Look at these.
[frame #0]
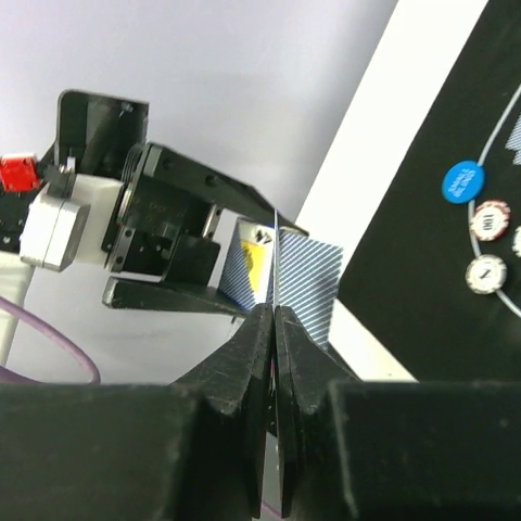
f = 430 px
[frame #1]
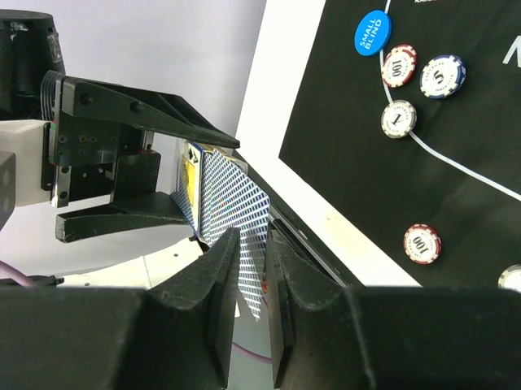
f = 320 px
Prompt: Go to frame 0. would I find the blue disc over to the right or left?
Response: right

